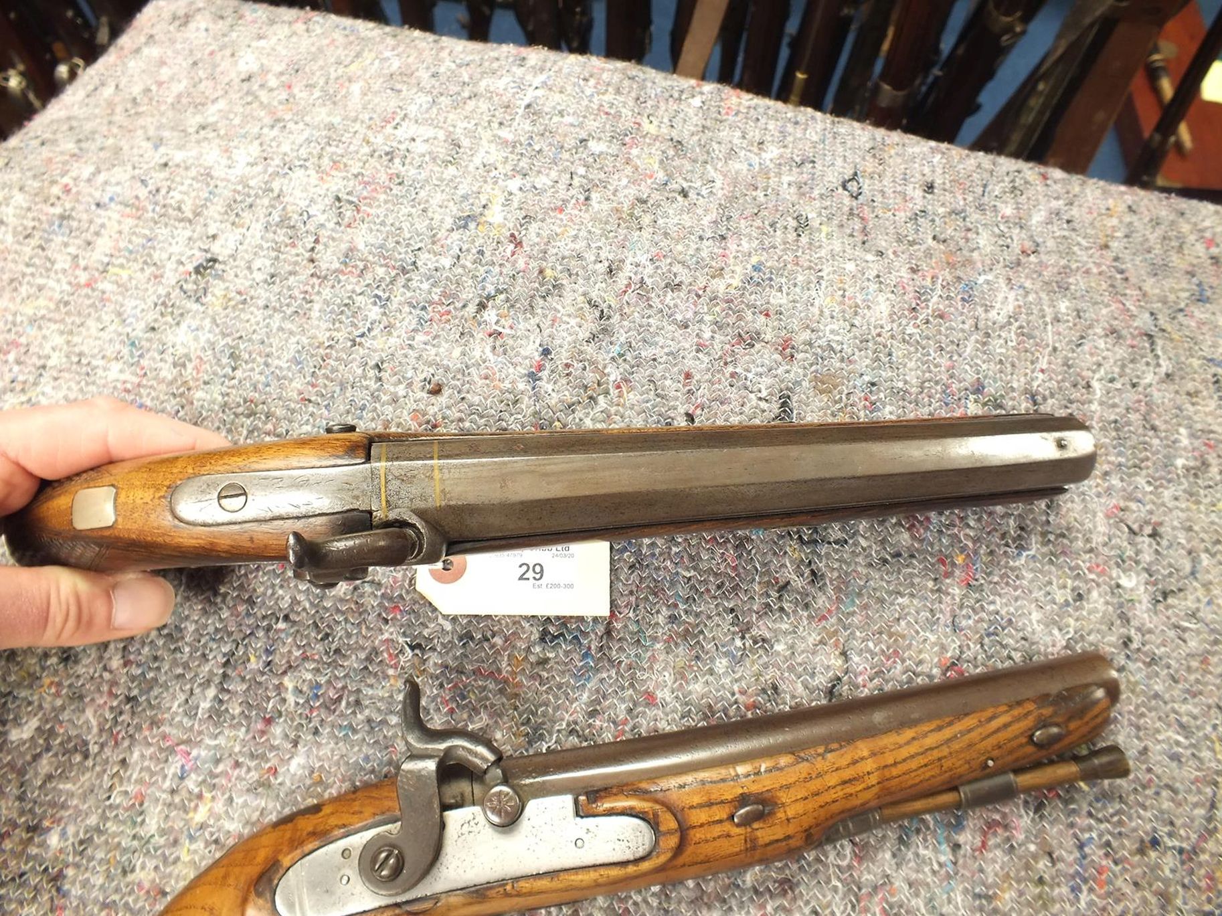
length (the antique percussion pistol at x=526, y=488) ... 356 millimetres.
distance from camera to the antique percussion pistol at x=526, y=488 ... 299 millimetres.
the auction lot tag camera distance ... 421 millimetres.
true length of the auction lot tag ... 86 millimetres.
